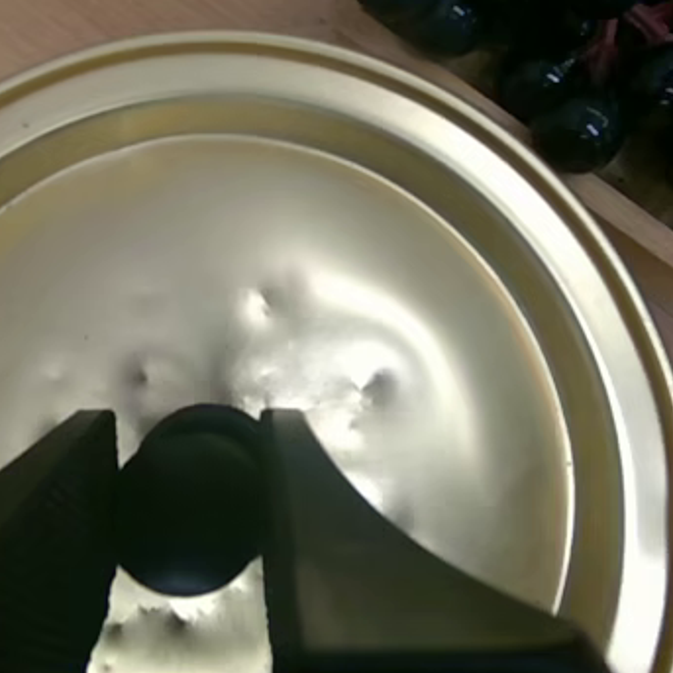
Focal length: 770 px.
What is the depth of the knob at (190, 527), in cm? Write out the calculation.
Actual span ≈ 2.9 cm
Endpoints: (190, 407), (190, 597)
Apparent span = 597 - 407 = 190 px
Depth = focal length * actual span / apparent span = 770 * 2.9 / 190 = 11.8 cm
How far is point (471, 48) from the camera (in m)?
0.189
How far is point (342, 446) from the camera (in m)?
0.139
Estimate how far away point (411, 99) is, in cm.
14.4
